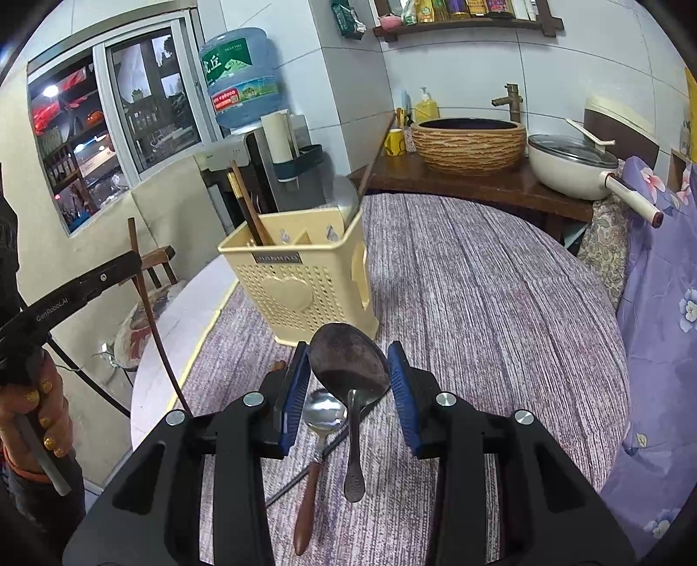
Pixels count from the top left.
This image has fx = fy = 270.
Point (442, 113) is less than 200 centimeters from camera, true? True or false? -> true
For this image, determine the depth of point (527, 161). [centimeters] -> 71.8 centimeters
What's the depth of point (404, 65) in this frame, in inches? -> 33.7 inches
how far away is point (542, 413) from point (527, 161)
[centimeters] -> 87.4 centimeters
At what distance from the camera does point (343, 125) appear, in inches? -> 32.6 inches
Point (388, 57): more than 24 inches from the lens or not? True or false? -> true
